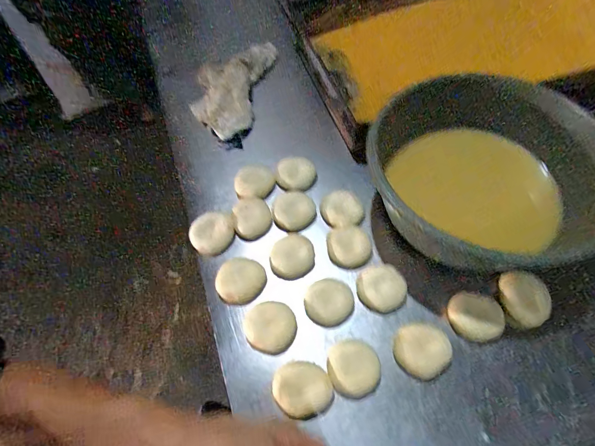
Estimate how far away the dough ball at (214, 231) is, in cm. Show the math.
Opposite edges: (188, 234), (235, 234)
Real span ≈ 6.9 cm
Apparent span = 235 - 188 = 47 px
Focal length ≈ 350 px
Distance from the camera = focal length * real span / apparent span = 350 * 6.9 / 47 = 51.4 cm
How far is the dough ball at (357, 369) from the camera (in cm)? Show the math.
Opposite edges: (354, 338), (354, 399)
Real span ≈ 7.0 cm
Apparent span = 399 - 338 = 61 px
Distance from the camera = focal length * real span / apparent span = 350 * 7.0 / 61 = 40.2 cm
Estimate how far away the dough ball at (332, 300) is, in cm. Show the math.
Opposite edges: (303, 303), (354, 303)
Real span ≈ 6.5 cm
Apparent span = 354 - 303 = 51 px
Distance from the camera = focal length * real span / apparent span = 350 * 6.5 / 51 = 44.6 cm
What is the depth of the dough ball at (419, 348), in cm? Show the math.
Opposite edges: (393, 352), (453, 352)
Real span ≈ 7.1 cm
Apparent span = 453 - 393 = 60 px
Distance from the camera = focal length * real span / apparent span = 350 * 7.1 / 60 = 41.4 cm
